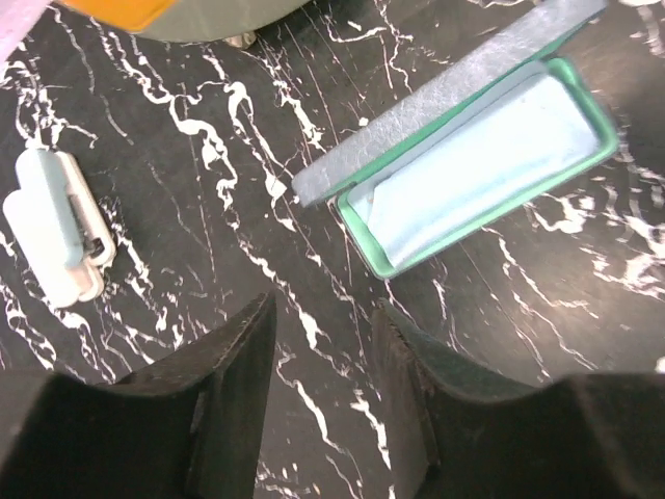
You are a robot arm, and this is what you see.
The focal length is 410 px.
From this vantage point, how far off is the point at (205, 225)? 13.0 inches
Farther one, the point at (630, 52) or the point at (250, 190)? The point at (250, 190)
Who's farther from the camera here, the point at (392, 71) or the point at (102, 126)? The point at (102, 126)
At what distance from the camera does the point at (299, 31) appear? 11.4 inches
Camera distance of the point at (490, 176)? 9.7 inches
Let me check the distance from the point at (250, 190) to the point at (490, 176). 6.8 inches
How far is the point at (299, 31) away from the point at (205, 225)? 6.4 inches
